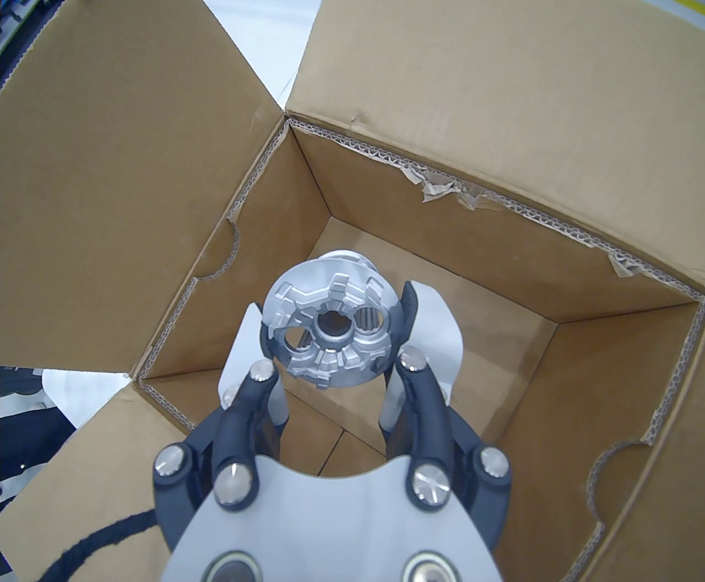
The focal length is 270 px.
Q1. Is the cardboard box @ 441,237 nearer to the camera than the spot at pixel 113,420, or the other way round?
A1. spot at pixel 113,420

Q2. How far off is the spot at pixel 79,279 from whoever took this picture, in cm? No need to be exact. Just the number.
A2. 14

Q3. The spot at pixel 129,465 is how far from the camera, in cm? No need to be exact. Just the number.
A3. 17

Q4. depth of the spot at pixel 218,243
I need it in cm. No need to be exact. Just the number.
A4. 20

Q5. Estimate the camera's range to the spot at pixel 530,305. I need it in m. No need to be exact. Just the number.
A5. 0.27

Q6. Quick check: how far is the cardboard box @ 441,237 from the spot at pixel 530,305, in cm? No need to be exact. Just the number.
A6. 13

